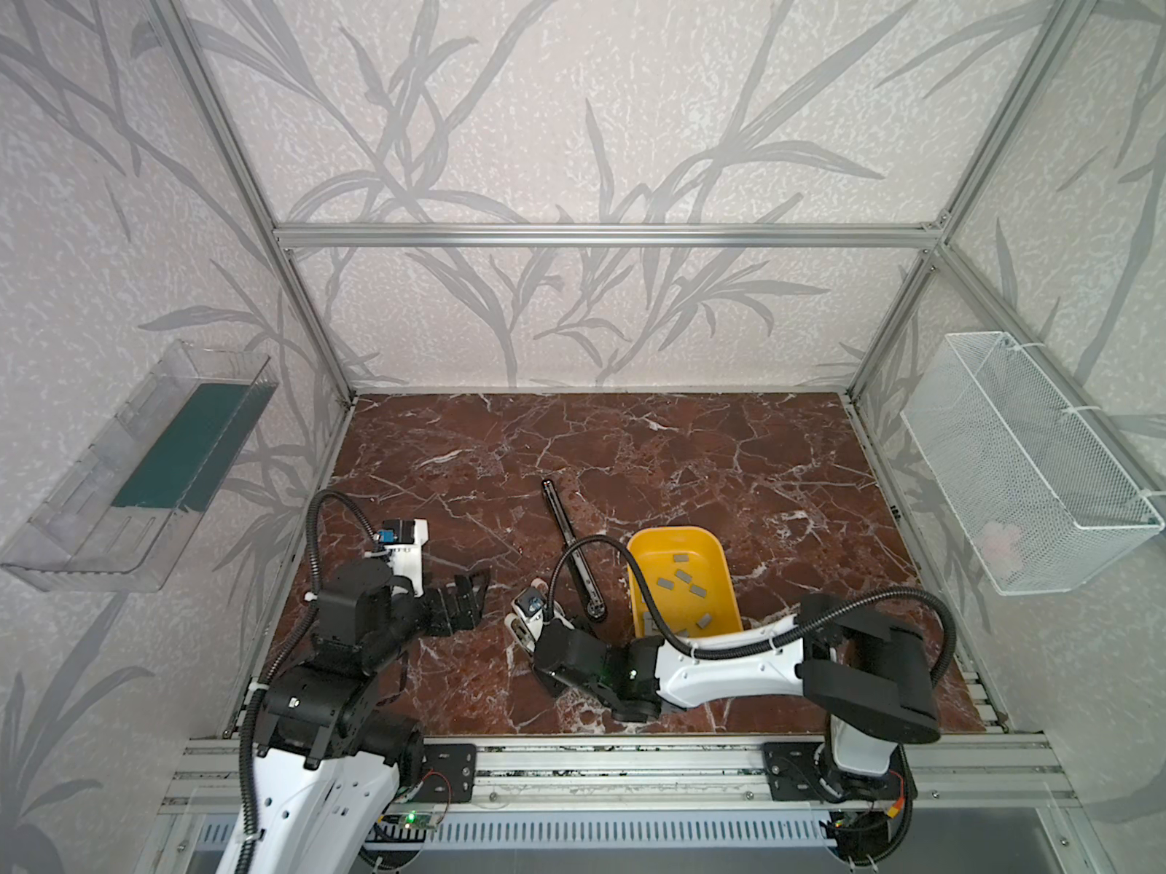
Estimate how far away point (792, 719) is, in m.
0.811
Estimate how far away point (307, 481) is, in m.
1.120
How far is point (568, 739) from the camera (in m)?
0.791
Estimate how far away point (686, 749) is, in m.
0.790
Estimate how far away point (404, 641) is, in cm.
59.2
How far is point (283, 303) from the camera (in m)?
1.030
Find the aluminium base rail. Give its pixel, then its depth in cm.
(447, 768), 74.7 cm
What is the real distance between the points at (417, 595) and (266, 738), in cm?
19.8
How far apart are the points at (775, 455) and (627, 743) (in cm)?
63.6
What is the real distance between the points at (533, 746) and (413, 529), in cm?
39.6
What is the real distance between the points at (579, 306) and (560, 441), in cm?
28.6
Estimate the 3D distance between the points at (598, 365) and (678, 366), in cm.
18.5
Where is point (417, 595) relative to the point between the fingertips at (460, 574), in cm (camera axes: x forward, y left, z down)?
-10.1, 2.8, -0.1
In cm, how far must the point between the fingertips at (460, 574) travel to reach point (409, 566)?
10.7
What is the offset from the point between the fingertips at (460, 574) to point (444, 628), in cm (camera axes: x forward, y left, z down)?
-10.1, -0.3, 3.9
